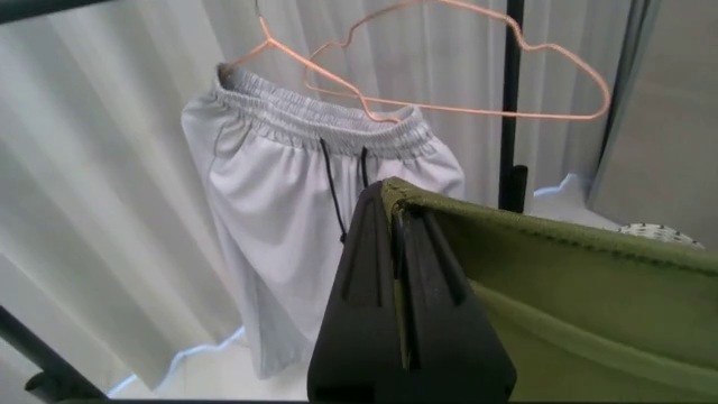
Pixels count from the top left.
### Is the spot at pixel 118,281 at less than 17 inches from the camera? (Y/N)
N

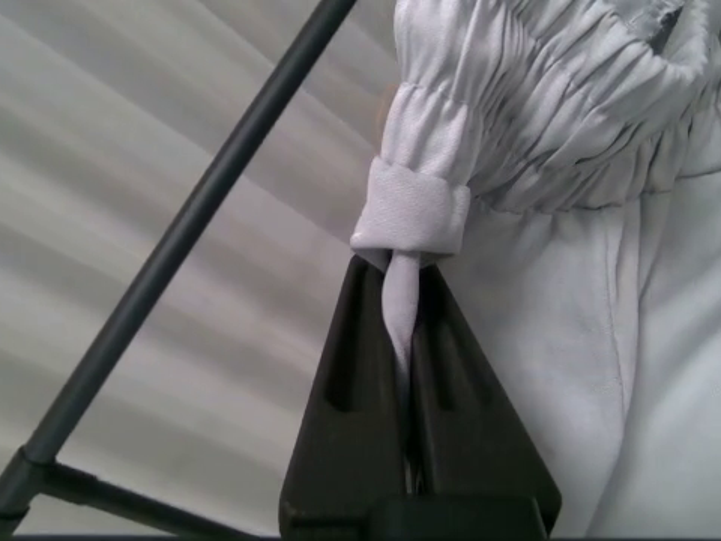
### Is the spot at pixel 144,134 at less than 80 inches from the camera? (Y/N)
Y

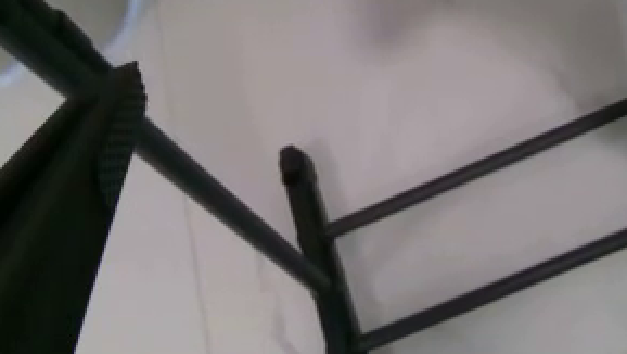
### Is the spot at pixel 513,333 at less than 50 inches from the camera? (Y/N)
Y

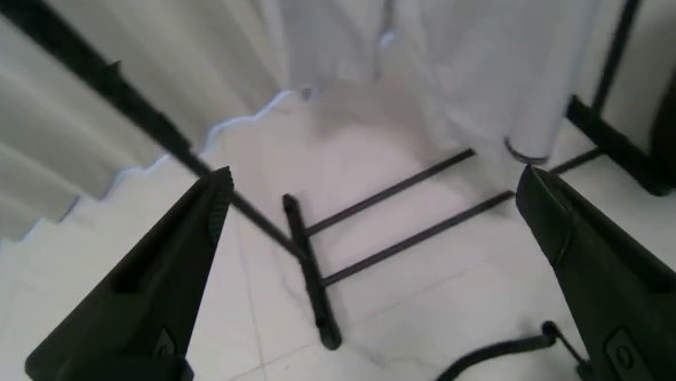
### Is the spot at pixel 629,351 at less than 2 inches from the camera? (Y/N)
N

